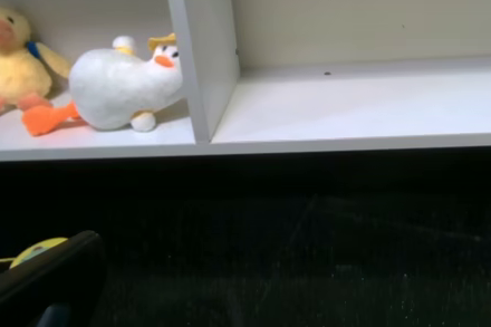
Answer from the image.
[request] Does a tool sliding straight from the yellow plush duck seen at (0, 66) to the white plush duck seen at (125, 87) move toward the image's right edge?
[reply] yes
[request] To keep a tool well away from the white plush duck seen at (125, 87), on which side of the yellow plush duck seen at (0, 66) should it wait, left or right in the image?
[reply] left
